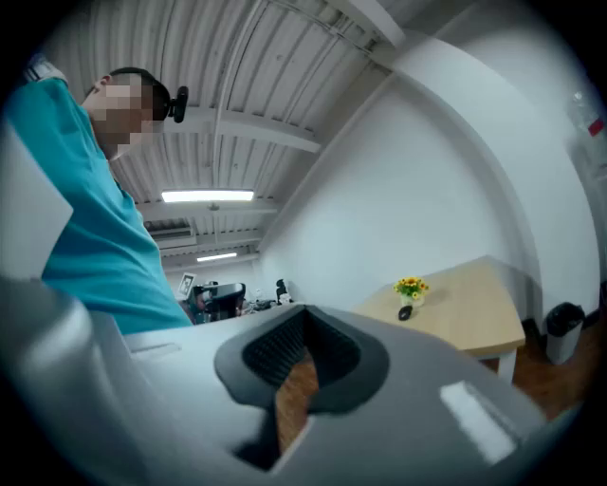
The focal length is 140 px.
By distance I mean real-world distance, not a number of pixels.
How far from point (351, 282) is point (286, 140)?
1.980 m

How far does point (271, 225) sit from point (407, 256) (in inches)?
116.75

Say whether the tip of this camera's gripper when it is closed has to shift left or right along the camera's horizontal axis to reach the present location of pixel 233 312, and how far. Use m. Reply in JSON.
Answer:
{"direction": "left", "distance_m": 0.167}

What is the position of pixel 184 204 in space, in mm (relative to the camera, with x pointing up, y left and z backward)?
(584, 2103, -2008)

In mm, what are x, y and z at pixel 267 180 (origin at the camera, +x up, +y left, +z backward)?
(1059, 697, -2485)

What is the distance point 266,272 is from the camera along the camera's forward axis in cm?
478.1

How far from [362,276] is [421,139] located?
1578mm

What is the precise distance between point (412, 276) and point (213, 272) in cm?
532.6

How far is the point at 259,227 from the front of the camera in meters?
4.276

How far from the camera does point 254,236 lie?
14.038 feet

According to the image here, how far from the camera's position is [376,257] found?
4.870ft

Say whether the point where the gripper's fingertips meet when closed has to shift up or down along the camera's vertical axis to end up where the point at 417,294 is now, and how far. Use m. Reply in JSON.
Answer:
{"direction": "down", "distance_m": 0.228}

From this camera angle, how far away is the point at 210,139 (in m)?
1.383

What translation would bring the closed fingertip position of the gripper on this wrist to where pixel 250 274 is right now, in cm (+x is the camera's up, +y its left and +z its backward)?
(-131.2, 204.0, -494.1)

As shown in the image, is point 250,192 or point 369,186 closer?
point 369,186

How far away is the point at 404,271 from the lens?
1224 mm

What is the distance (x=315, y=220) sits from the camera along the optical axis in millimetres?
2285

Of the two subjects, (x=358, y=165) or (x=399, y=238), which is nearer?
(x=399, y=238)

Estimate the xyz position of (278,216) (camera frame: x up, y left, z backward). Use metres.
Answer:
(0.474, 0.608, -3.116)

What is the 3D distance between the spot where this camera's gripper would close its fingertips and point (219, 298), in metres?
0.263

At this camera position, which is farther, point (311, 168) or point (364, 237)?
point (311, 168)

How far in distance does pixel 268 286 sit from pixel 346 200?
4.119m

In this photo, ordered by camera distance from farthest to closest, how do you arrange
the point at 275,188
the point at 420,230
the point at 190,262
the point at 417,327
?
1. the point at 190,262
2. the point at 275,188
3. the point at 420,230
4. the point at 417,327

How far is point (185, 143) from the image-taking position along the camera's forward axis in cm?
127.1

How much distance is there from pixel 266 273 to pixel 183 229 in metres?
2.937

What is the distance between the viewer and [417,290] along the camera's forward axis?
1.931 ft

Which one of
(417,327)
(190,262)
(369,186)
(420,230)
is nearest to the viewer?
(417,327)
